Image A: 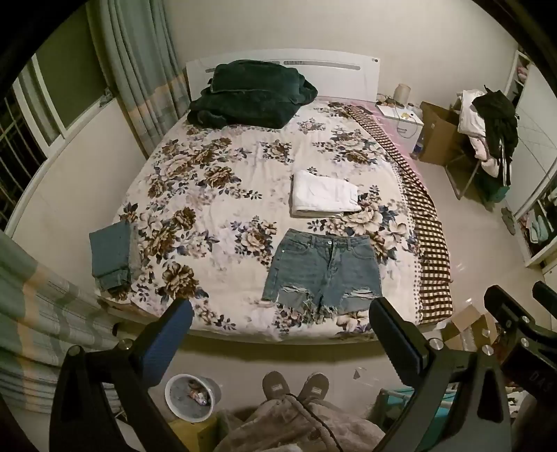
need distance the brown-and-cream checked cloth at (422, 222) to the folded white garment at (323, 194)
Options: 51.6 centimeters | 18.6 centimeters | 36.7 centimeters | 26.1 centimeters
51.6 centimeters
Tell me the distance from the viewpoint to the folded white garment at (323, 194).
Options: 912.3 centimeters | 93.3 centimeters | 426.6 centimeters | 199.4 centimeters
93.3 centimeters
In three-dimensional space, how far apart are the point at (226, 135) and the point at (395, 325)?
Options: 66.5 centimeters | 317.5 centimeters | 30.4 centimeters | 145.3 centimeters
145.3 centimeters
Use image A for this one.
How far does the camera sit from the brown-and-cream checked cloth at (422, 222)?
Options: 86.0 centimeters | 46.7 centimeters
86.0 centimeters
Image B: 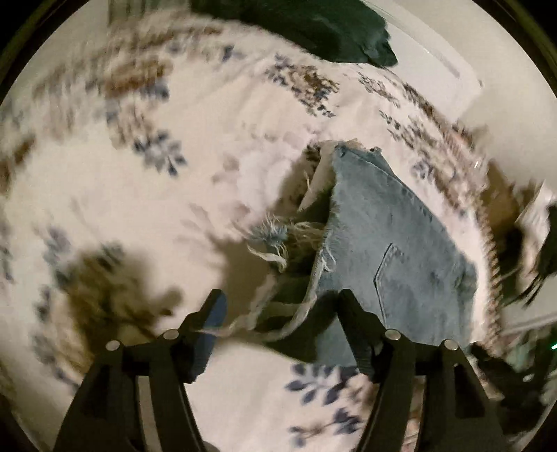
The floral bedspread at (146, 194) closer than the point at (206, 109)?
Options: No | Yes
Yes
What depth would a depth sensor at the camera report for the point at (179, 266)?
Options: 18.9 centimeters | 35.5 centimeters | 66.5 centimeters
18.9 centimeters
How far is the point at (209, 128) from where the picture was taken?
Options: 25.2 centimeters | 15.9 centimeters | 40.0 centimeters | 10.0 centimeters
25.2 centimeters
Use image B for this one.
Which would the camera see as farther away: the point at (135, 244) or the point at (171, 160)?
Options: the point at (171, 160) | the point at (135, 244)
the point at (171, 160)
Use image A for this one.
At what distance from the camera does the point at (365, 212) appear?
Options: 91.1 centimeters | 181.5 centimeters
91.1 centimeters
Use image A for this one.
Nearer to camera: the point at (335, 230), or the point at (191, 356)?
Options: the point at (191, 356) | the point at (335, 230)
the point at (335, 230)
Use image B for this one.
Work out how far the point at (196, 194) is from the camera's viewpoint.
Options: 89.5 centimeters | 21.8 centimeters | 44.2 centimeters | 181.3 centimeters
21.8 centimeters
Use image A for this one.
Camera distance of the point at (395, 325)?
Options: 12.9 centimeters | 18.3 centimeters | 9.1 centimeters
9.1 centimeters
